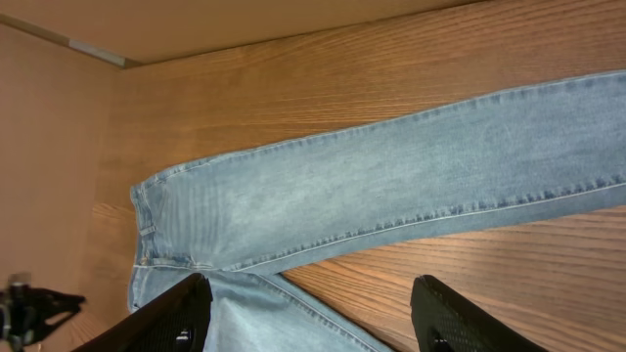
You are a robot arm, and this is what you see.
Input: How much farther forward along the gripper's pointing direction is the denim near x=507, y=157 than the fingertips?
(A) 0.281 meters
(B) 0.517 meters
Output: A
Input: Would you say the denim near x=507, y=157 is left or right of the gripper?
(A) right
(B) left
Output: A
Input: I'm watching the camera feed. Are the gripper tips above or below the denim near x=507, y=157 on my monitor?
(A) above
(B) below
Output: B
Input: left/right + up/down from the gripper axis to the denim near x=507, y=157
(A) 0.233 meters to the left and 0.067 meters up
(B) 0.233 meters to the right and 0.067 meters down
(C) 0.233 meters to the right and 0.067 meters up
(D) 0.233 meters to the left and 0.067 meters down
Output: B
